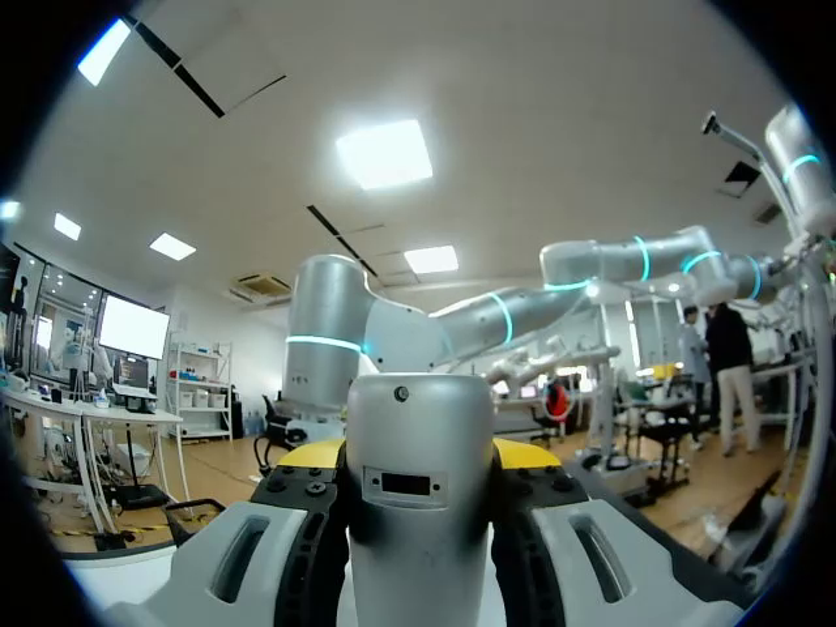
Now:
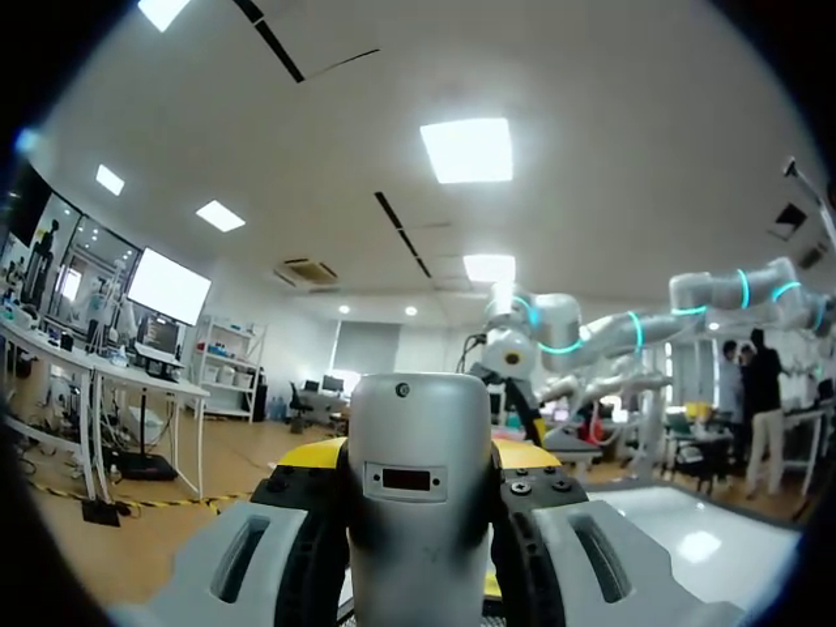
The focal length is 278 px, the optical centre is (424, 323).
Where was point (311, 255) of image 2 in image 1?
[262, 271]
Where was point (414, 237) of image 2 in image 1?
[352, 241]
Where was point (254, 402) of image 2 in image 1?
[231, 421]
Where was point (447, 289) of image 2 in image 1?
[395, 284]
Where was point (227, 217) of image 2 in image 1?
[179, 246]
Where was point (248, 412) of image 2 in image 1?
[227, 430]
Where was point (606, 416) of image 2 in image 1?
[574, 386]
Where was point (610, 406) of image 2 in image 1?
[577, 377]
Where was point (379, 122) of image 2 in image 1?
[298, 142]
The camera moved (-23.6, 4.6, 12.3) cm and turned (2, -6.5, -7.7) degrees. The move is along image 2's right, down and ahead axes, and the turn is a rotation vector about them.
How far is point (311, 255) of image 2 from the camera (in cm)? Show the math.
In image 1: (262, 271)
Lens distortion: too large to triangulate
Estimated depth ≈ 352.1 cm
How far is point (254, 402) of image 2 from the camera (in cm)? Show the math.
In image 1: (231, 421)
Lens distortion: too large to triangulate
Estimated depth ≈ 390.5 cm
